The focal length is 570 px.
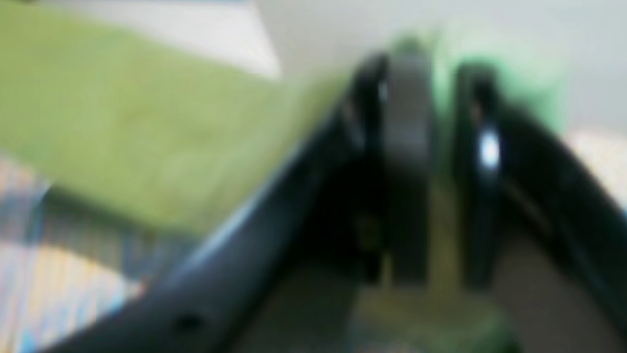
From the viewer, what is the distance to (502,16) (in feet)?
1.69

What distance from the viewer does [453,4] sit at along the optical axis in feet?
1.75

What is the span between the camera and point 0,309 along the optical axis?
0.63 metres

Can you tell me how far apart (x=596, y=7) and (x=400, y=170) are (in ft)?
1.49

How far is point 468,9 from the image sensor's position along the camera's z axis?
529mm

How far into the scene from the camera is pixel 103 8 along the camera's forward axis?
3.155 ft

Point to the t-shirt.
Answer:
(24, 94)

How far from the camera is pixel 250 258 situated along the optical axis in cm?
7.1

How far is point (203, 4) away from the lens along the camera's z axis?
902mm

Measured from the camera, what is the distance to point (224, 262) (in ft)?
0.23

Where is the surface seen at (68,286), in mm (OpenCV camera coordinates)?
(-229, 103, 628)

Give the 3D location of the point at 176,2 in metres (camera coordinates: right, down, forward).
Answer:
(-0.206, -0.271, 0.924)
